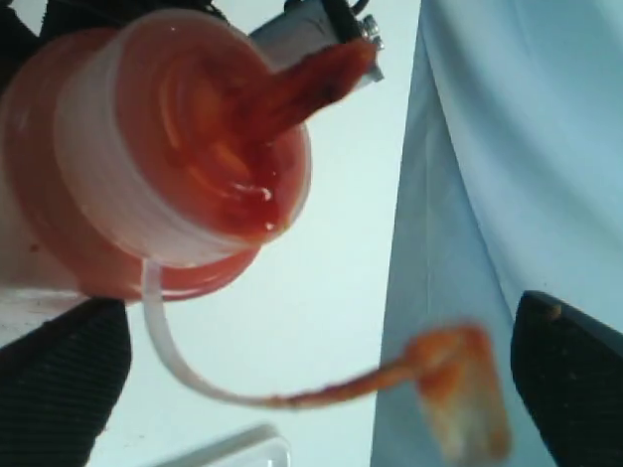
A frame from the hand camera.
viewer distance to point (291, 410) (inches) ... 18
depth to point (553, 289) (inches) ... 33
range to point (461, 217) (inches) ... 39
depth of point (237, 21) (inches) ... 14
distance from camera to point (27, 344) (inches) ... 4
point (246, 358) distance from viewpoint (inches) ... 16
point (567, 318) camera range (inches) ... 4
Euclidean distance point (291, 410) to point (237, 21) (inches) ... 13
